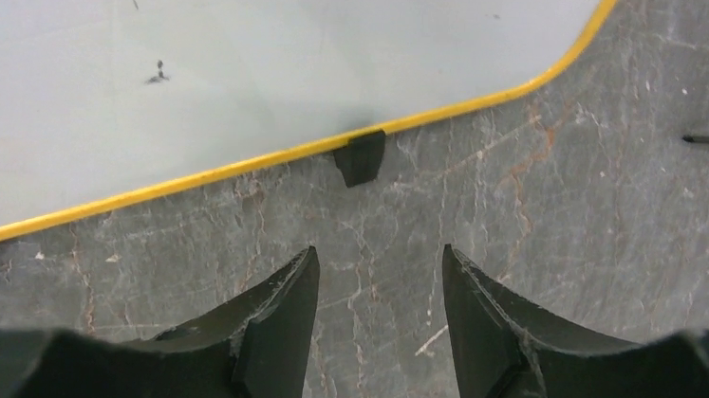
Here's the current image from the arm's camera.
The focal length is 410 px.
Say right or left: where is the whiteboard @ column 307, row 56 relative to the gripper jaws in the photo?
left
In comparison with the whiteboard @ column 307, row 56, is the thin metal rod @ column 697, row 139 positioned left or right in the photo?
right
